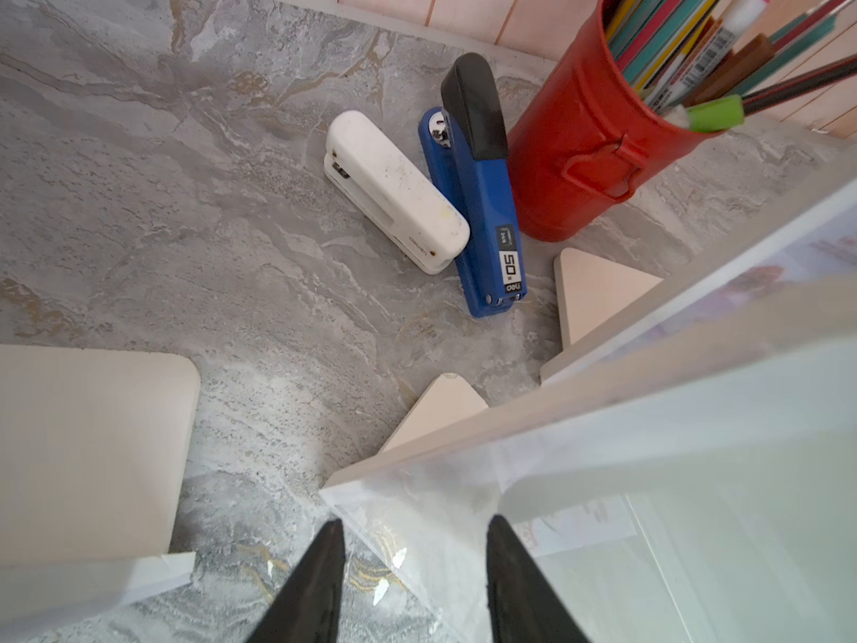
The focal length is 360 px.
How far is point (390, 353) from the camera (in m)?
0.231
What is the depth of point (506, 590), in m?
0.073
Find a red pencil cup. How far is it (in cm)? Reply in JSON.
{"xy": [588, 151], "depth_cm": 20.3}
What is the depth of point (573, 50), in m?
0.194
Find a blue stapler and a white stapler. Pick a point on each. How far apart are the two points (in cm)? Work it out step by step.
Blue stapler: at (483, 204), depth ≈ 21.9 cm
White stapler: at (392, 188), depth ≈ 21.2 cm
Offset across the image ≈ 5.5 cm
Depth offset = 21.9 - 21.2 = 0.7 cm
Distance = sqrt(offset across the image^2 + depth offset^2) = sqrt(5.5^2 + 0.7^2) = 5.5 cm
